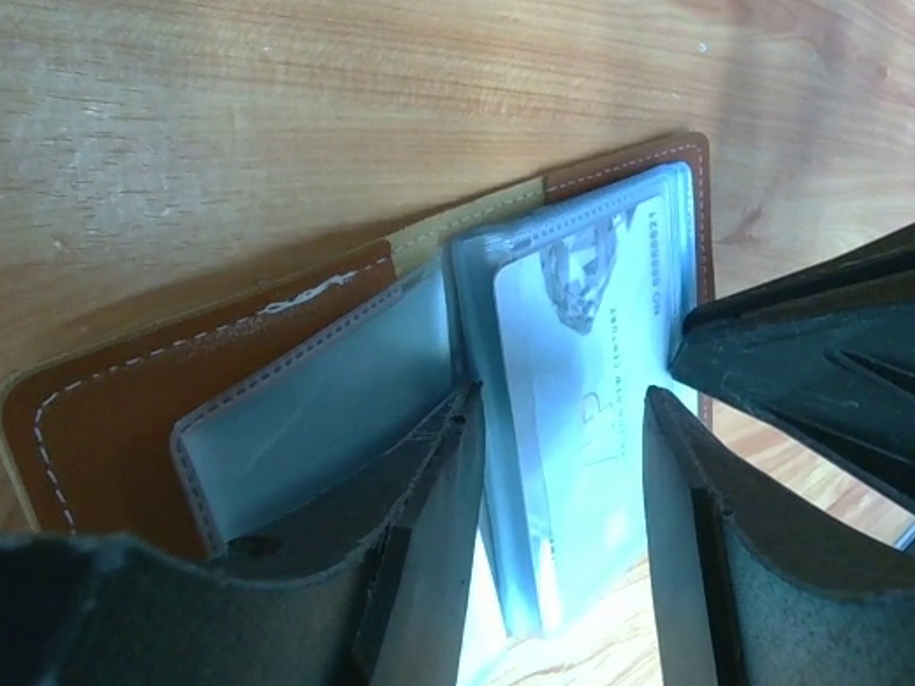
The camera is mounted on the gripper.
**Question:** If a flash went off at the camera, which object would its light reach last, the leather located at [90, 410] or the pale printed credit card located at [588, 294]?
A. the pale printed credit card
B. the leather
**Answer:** A. the pale printed credit card

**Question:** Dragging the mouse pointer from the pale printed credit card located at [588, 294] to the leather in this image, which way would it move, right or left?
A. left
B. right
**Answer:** A. left

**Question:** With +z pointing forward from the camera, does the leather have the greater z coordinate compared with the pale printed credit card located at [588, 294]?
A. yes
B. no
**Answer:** B. no

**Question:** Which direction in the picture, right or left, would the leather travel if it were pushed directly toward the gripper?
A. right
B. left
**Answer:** A. right

